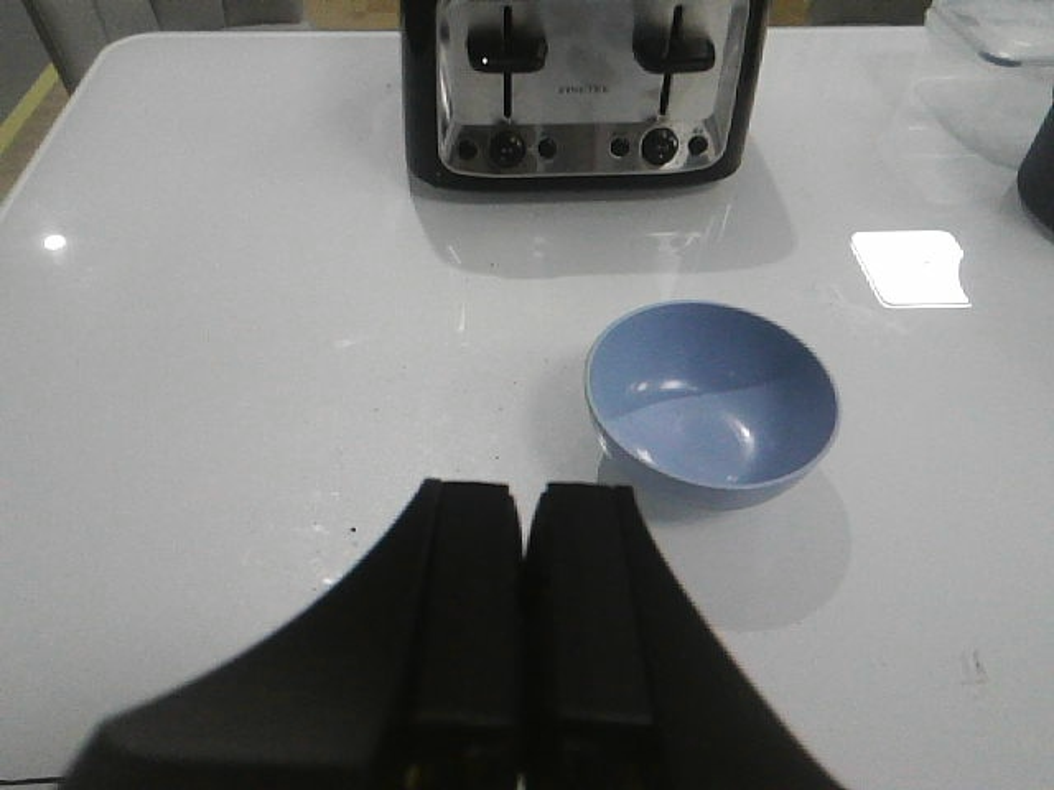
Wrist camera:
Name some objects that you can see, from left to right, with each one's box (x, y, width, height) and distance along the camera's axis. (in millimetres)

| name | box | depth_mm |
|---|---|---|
| black object | [63, 481, 777, 309] | 78 |
| black and silver toaster | [402, 0, 365, 189] | 580 |
| black object | [466, 7, 81, 67] | 550 |
| black object | [489, 130, 38, 38] | 602 |
| blue bowl | [586, 301, 252, 208] | 482 |
| black object | [632, 5, 84, 71] | 561 |
| black object | [642, 127, 37, 39] | 608 |

